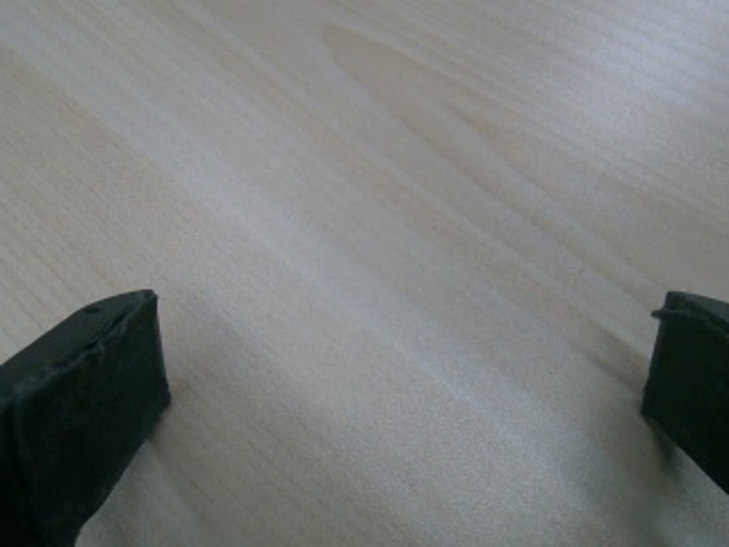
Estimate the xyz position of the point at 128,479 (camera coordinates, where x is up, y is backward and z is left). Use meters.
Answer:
(-0.040, -0.096, 0.046)

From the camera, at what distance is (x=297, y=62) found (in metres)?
0.14

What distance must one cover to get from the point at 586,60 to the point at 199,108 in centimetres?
11.3

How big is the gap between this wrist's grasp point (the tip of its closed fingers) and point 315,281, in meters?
0.02

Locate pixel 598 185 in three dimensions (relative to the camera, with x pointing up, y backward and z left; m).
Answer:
(0.022, -0.126, -0.059)

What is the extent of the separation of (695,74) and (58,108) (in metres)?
0.18

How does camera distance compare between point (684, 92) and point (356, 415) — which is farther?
point (684, 92)

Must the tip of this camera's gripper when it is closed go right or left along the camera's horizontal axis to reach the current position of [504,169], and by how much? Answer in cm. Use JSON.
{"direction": "right", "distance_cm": 2.9}

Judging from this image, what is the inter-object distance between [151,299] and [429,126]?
0.292 ft

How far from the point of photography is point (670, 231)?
12.0cm

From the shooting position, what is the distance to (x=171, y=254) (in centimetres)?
11.7

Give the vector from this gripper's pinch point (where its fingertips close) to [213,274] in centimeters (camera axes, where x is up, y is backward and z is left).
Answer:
(0.6, -0.3, 4.2)

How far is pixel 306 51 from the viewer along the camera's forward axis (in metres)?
0.15

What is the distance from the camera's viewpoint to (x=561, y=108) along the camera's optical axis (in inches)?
5.41

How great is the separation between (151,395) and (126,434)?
0.039 feet

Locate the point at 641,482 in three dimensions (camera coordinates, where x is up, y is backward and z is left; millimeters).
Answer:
(-40, -96, -54)

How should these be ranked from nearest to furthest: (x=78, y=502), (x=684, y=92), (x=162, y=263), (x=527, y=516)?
(x=78, y=502) < (x=527, y=516) < (x=162, y=263) < (x=684, y=92)

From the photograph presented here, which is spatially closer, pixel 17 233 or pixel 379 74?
pixel 17 233

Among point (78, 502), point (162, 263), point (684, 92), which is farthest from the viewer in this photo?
point (684, 92)

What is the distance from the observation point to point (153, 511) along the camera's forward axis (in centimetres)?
9.4

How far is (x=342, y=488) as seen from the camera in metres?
0.10

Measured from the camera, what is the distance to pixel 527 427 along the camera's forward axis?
0.10m

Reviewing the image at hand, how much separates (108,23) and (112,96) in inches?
1.26

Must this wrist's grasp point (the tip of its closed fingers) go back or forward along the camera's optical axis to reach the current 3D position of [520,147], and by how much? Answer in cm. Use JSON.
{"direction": "forward", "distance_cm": 1.9}

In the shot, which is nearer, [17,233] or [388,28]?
[17,233]

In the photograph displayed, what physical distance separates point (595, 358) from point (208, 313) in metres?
0.09

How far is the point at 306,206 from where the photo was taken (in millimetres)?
123
